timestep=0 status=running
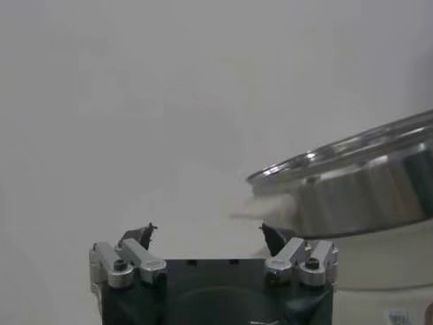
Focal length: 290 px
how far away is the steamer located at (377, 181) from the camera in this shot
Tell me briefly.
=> The steamer located at (377, 181) sits 10.4 in from the camera.
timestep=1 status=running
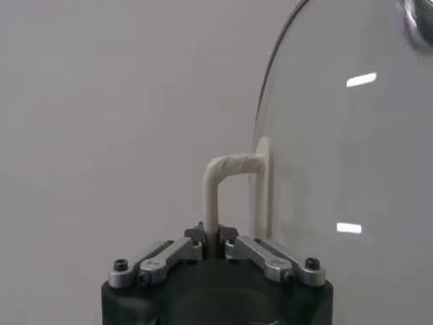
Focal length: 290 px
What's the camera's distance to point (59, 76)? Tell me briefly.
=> From the lens, point (59, 76) is about 21.8 in away.
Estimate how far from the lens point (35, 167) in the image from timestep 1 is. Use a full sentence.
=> The z-distance from the camera to point (35, 167) in the image from timestep 1 is 21.7 in.
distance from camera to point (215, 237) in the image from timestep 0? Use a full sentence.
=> The distance from the camera to point (215, 237) in the image from timestep 0 is 25.9 in.
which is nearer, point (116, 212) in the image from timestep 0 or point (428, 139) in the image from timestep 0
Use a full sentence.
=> Between point (116, 212) in the image from timestep 0 and point (428, 139) in the image from timestep 0, the one closer to the camera is point (428, 139) in the image from timestep 0.
